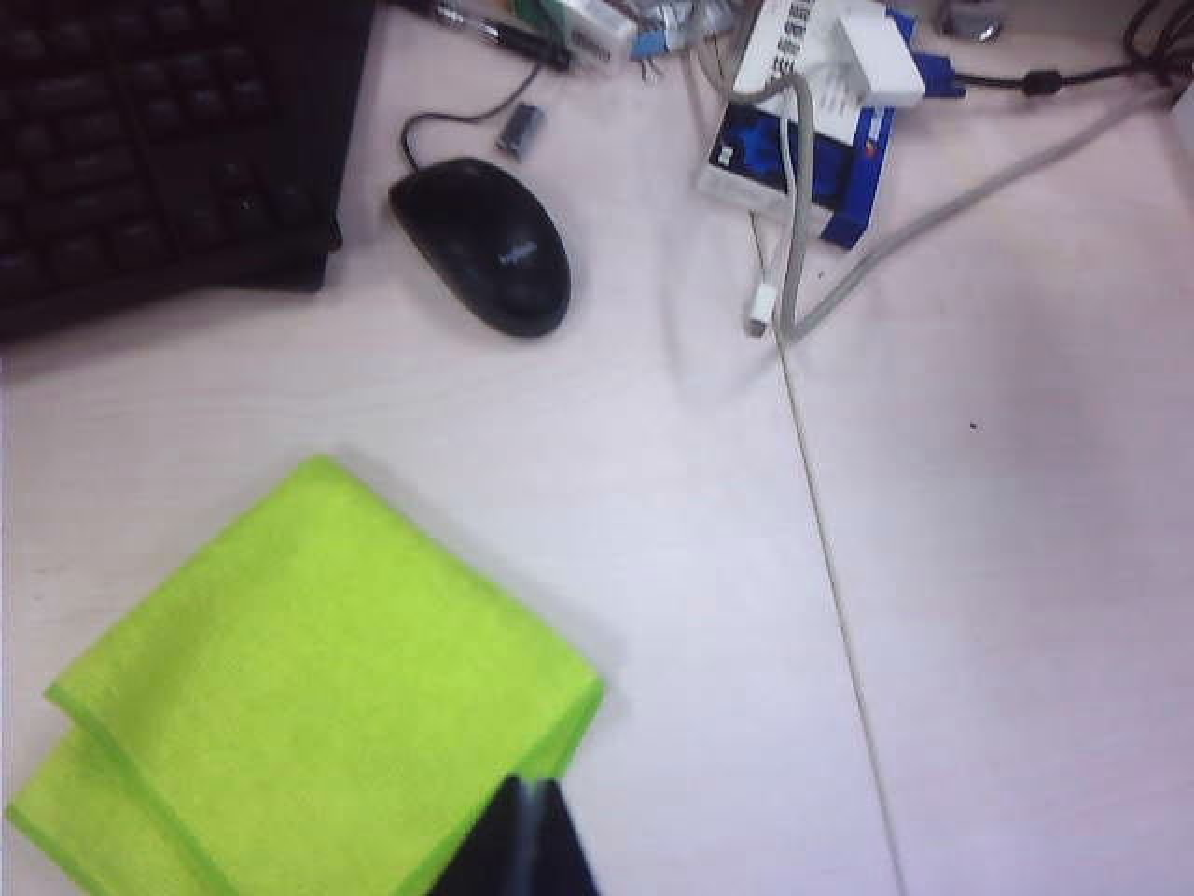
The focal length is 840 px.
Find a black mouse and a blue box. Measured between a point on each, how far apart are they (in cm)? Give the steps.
Black mouse: pixel (482, 245), depth: about 39.9 cm
Blue box: pixel (859, 183), depth: about 47.7 cm
Difference across the image: about 20.7 cm
Depth difference = 47.7 - 39.9 = 7.8 cm
Distance = sqrt(difference across the image^2 + depth difference^2) = sqrt(20.7^2 + 7.8^2) = 22.1 cm
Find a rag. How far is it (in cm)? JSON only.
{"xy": [308, 700], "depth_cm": 32.2}
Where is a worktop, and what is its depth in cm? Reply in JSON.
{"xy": [1008, 618], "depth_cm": 40.7}
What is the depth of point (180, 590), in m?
0.315
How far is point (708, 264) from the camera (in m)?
0.462
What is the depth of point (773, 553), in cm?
39.8
